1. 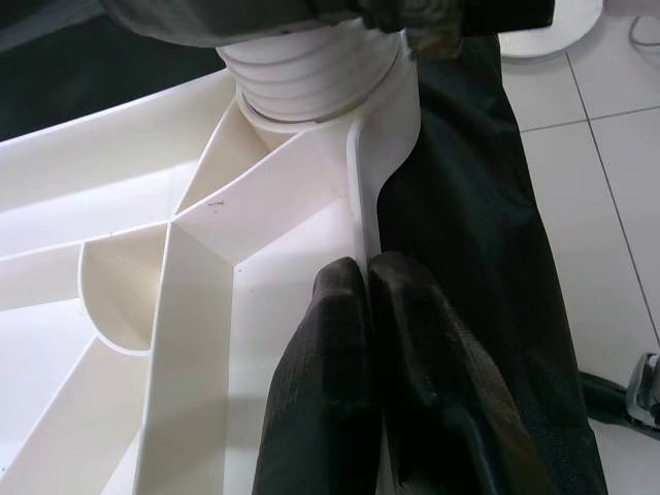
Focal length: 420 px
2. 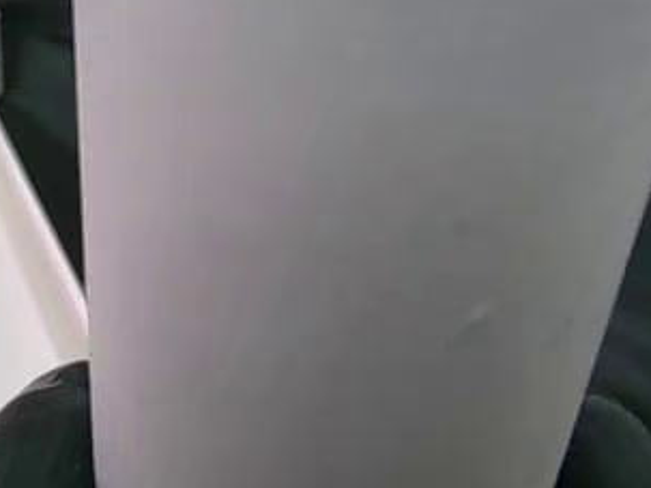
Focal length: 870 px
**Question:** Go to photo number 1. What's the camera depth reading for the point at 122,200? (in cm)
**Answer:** around 17.9 centimeters

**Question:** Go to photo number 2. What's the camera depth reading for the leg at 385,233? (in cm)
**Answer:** around 5.0 centimeters

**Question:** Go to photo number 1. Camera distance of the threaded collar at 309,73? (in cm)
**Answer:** around 9.4 centimeters

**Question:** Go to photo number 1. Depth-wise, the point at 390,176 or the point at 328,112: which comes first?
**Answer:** the point at 328,112

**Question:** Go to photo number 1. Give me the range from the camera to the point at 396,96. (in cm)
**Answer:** around 11.1 centimeters

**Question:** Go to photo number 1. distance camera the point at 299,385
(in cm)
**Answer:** around 6.1 centimeters

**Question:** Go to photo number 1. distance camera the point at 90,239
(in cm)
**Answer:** around 13.2 centimeters

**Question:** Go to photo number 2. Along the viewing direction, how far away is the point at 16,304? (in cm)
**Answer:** around 22.5 centimeters

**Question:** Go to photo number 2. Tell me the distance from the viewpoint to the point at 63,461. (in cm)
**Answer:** around 6.5 centimeters

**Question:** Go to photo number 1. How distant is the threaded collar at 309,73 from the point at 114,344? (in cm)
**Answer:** around 9.0 centimeters

